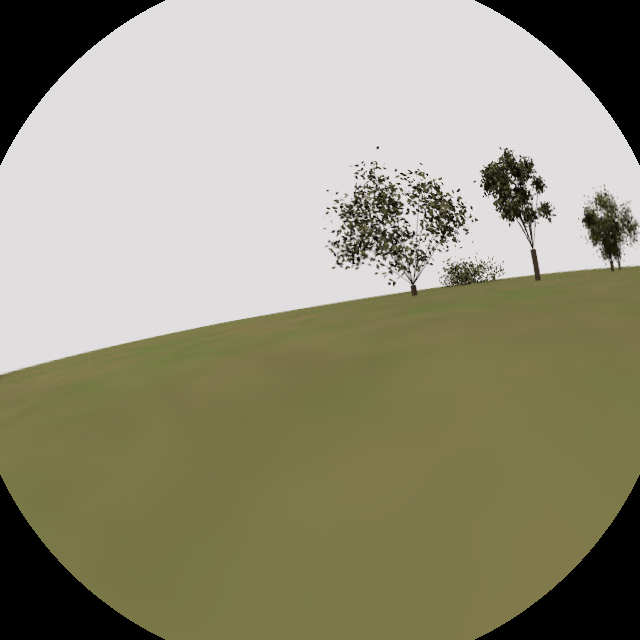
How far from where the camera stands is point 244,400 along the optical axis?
306 mm

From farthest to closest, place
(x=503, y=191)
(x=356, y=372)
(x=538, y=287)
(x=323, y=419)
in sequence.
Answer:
(x=503, y=191) > (x=538, y=287) > (x=356, y=372) > (x=323, y=419)

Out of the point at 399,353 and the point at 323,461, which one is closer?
the point at 323,461

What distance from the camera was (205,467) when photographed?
0.145 metres

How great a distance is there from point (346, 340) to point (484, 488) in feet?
1.968

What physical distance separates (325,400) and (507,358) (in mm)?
294

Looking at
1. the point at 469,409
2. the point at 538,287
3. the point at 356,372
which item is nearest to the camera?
the point at 469,409

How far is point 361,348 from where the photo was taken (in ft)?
1.743

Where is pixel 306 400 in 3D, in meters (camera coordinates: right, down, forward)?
(-0.019, 0.111, 0.282)

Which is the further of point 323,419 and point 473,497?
point 323,419

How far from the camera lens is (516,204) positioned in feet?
6.808

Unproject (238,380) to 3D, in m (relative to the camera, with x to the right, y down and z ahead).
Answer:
(-0.171, 0.127, 0.417)

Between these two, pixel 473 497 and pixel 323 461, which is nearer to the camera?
pixel 473 497

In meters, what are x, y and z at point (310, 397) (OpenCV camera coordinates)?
(-0.013, 0.110, 0.290)

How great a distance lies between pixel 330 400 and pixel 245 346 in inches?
28.66

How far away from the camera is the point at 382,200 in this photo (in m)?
2.982

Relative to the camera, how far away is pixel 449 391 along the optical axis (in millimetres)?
216

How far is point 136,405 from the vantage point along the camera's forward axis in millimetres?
290

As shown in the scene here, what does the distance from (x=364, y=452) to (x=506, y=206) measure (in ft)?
13.600

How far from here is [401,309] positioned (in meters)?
1.432

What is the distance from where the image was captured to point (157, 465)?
0.445 feet

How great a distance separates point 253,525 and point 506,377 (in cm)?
30.7

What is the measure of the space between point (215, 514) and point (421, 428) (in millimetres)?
185
